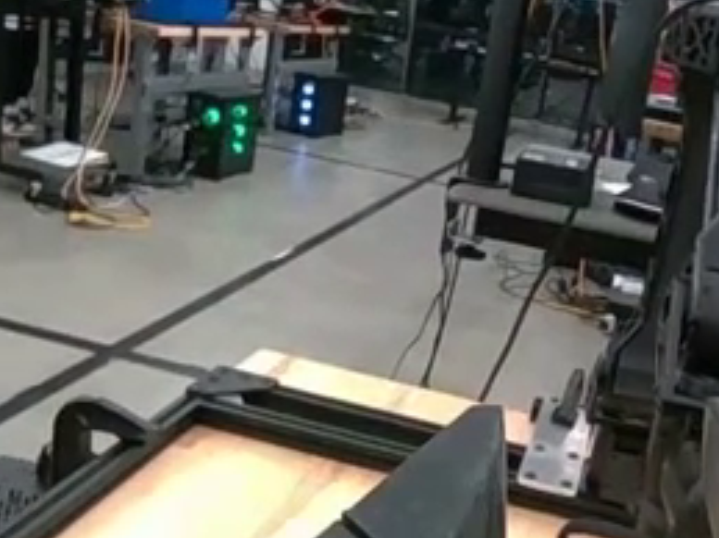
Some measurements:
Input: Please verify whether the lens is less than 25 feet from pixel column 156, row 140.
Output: Yes.
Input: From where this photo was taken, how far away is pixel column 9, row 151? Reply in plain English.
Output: Pixel column 9, row 151 sits about 14.8 feet away.
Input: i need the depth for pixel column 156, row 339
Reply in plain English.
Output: The depth is 9.9 feet.
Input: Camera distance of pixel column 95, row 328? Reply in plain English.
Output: 10.0 feet from the camera.
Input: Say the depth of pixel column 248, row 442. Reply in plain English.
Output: Approximately 2.5 feet.
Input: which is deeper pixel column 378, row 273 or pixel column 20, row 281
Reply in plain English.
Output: That would be pixel column 378, row 273.
